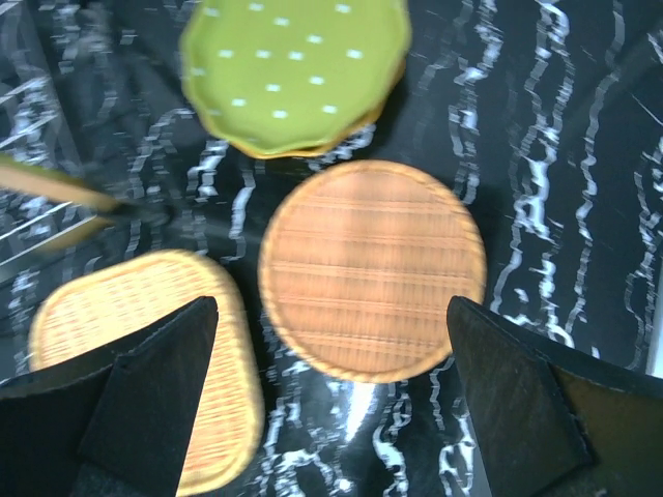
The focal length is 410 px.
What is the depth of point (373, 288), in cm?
33.1
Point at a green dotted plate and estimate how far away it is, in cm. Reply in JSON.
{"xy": [282, 75], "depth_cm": 34.3}
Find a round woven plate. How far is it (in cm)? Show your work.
Position in the image: (371, 247)
Edges: (314, 365), (426, 174)
Size in pixels = √((426 - 314)² + (365 - 174)²) = 221 px
True size ≈ 17.7 cm
Depth = focal length × true size / size in pixels = 410 × 17.7 / 221 = 32.8 cm
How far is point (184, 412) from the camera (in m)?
0.117
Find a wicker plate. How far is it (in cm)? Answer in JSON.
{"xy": [105, 305], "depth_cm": 35.9}
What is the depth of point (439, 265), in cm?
31.8
